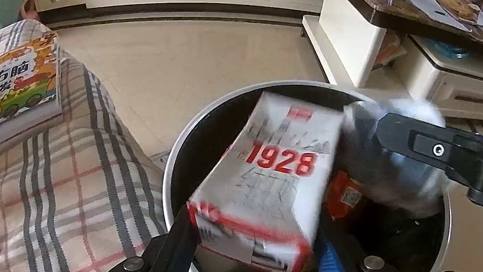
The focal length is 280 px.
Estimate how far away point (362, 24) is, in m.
0.796
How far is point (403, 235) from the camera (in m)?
0.179
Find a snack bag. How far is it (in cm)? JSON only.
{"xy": [255, 210], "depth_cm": 9.5}
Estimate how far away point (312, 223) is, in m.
0.092
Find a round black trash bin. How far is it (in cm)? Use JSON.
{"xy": [203, 141], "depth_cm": 19.8}
